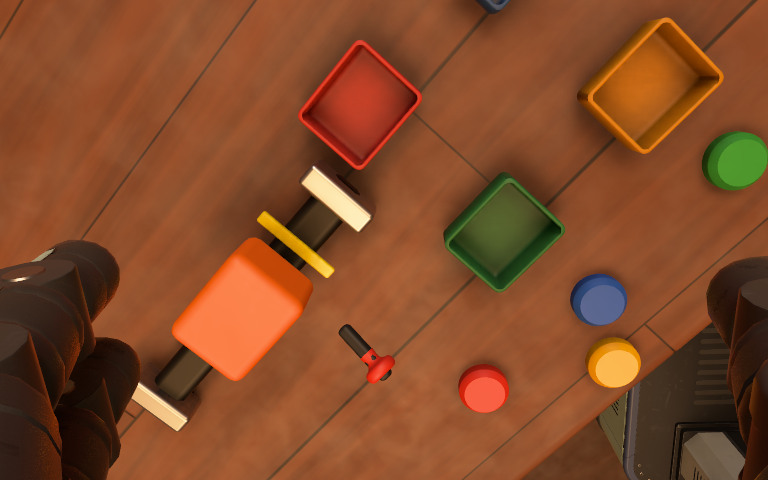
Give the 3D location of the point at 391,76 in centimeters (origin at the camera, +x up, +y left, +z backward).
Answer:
(11.9, -0.5, -39.4)

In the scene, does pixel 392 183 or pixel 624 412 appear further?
pixel 624 412

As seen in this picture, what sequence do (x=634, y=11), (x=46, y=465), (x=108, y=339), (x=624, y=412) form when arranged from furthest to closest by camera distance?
(x=624, y=412) > (x=634, y=11) > (x=108, y=339) > (x=46, y=465)

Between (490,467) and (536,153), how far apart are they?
0.283 m

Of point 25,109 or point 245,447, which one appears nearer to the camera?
point 25,109

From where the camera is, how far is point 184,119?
1.360 feet

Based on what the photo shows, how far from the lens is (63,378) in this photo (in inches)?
4.07

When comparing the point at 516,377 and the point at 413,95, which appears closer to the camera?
the point at 413,95

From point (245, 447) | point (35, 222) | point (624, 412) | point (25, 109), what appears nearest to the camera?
point (25, 109)

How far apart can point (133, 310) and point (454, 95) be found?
32.1 cm

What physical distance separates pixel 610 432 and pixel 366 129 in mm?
1072

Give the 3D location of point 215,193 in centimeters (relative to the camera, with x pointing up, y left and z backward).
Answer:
(3.7, 13.3, -43.0)

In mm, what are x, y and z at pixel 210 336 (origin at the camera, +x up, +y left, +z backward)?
(-63, 114, -356)

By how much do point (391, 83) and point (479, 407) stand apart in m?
0.273

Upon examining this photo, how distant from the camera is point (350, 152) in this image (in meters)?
0.407

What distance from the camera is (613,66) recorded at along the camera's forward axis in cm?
36.1

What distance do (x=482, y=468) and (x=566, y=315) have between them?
0.538 feet

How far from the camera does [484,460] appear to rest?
489mm

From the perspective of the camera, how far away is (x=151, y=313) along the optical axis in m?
0.465

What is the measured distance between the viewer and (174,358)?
0.454 m

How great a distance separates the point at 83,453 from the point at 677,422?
1.199 m

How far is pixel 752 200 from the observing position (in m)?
0.408

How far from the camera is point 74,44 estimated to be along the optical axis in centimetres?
40.3
